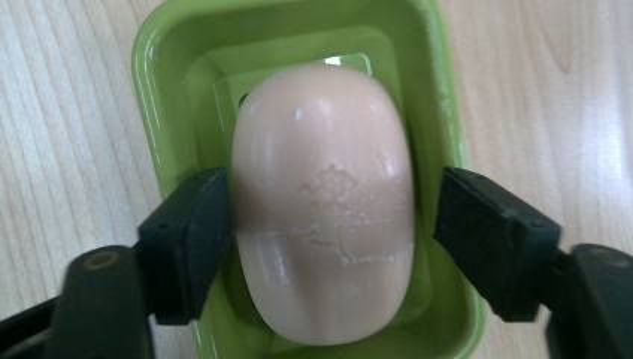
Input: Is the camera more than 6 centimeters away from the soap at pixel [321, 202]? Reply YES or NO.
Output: YES
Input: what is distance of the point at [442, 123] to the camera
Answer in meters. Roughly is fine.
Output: The camera is 0.10 meters from the point at [442, 123].
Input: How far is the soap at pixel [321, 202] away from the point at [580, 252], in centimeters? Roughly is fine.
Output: That's roughly 5 centimeters.
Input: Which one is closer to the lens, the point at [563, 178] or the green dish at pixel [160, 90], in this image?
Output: The nearer one is the green dish at pixel [160, 90].
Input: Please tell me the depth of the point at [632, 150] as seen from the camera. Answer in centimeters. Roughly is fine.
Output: Approximately 14 centimeters.
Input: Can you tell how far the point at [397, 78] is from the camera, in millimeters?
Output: 119 millimeters or so.
